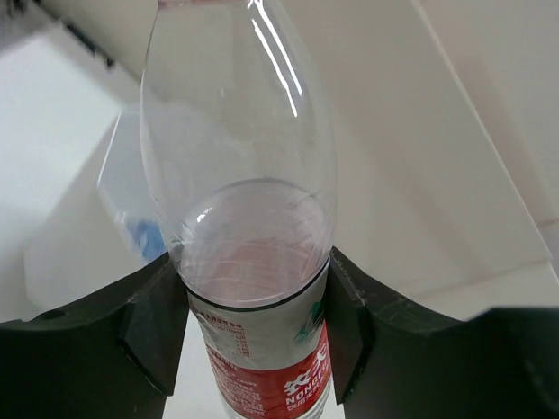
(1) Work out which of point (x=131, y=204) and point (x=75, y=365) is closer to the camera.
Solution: point (x=75, y=365)
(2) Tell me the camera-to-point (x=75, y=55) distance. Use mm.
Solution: ~659 millimetres
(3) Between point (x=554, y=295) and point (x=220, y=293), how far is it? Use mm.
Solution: ~1058 millimetres
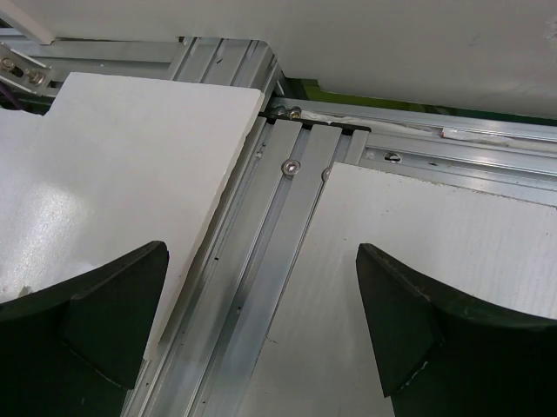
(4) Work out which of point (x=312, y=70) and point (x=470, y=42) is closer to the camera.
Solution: point (x=470, y=42)
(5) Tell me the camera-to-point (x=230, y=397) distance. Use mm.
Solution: ~194 millimetres
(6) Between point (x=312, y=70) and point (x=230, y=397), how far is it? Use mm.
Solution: ~238 millimetres
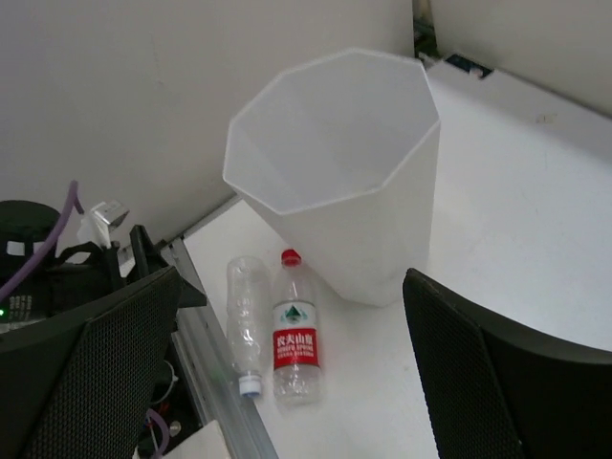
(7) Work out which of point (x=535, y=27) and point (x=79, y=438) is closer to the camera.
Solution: point (x=79, y=438)
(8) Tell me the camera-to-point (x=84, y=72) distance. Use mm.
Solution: ~552 millimetres
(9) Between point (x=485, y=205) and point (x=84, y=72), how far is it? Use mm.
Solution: ~640 millimetres
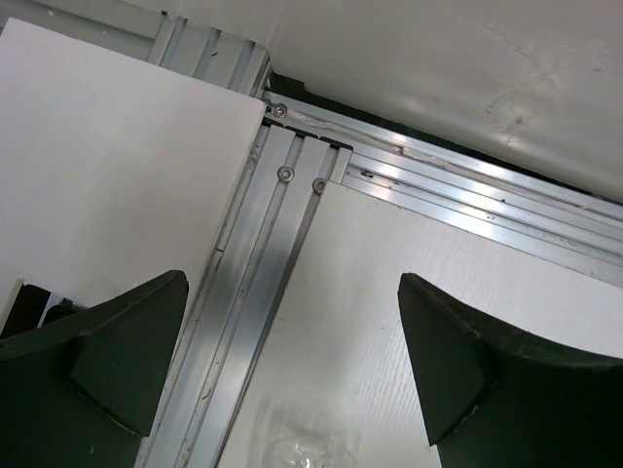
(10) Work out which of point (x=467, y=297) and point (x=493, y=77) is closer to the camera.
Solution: point (x=493, y=77)
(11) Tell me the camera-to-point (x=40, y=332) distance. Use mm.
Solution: ~87 millimetres
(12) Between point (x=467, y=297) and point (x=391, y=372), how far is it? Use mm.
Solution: ~78 millimetres
